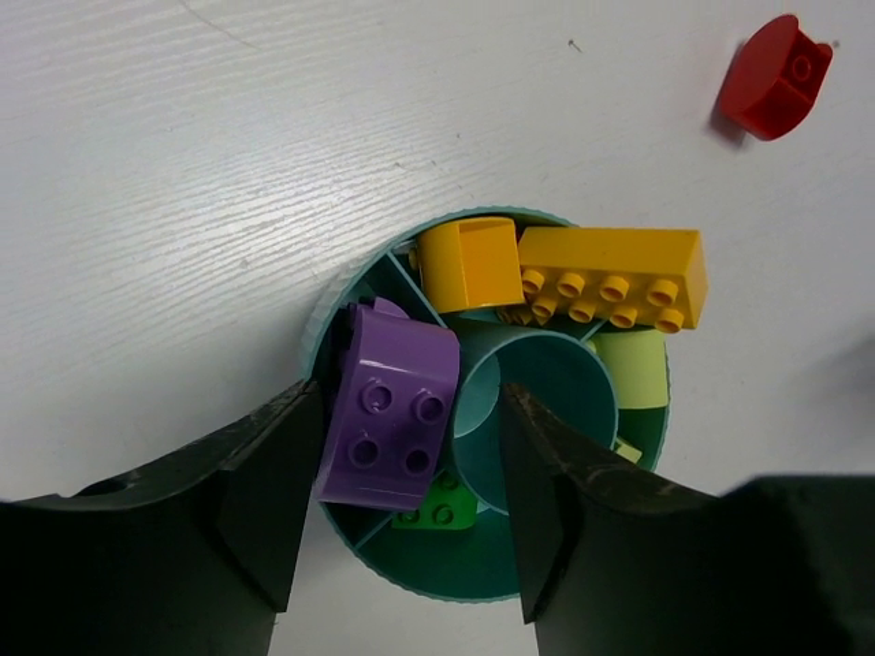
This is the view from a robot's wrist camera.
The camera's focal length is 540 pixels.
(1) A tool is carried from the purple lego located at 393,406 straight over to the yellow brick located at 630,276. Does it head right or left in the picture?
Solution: right
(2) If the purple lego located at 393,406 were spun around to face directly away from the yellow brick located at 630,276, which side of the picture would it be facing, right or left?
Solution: left
